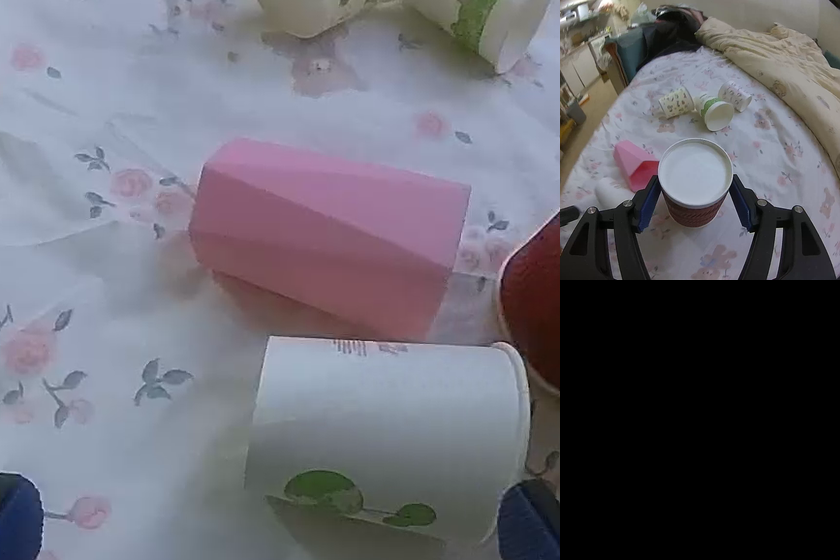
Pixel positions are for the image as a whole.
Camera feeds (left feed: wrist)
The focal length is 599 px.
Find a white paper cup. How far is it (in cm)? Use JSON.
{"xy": [386, 449], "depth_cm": 17.1}
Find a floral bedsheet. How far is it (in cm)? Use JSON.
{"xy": [166, 104], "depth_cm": 28.0}
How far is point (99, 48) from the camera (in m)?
0.29
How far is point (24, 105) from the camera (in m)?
0.26
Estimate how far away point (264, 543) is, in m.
0.20
